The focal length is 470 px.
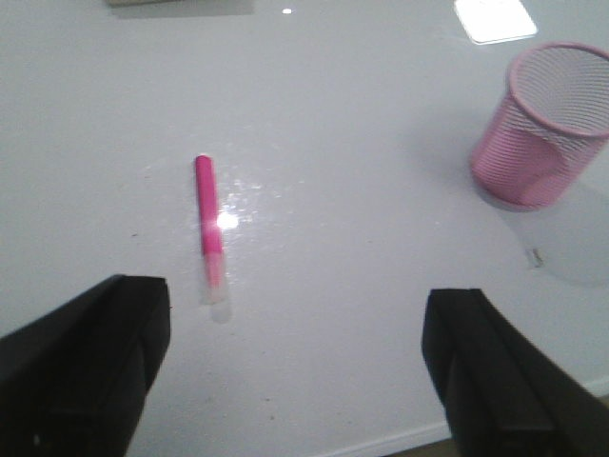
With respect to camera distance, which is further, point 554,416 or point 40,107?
point 40,107

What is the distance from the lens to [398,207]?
0.382 metres

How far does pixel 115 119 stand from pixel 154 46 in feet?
0.332

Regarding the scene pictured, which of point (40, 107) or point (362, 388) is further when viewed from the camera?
point (40, 107)

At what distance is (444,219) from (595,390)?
152 mm

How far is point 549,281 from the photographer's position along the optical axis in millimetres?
348

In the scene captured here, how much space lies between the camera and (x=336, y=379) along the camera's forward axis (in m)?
0.315

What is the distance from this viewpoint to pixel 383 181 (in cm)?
39.5

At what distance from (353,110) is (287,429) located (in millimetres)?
274

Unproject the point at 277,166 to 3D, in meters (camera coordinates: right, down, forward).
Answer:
(-0.024, -0.036, 0.405)

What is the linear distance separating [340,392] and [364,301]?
66 millimetres

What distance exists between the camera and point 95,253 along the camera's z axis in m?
0.365

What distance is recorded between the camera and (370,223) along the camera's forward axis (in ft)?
1.231

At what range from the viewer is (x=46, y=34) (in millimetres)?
500

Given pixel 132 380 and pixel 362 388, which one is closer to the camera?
pixel 132 380

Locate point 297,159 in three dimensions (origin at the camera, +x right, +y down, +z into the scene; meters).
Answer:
(-0.007, -0.042, 0.408)

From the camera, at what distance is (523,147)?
1.075ft

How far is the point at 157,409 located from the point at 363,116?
0.291m

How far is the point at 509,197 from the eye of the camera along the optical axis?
1.218 ft

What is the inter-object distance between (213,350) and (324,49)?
1.031 feet

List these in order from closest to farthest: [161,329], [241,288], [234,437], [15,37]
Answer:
[161,329]
[234,437]
[241,288]
[15,37]

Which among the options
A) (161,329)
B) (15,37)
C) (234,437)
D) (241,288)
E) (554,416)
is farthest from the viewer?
(15,37)

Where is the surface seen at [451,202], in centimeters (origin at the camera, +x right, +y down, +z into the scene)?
(12.0, -0.4, 38.3)
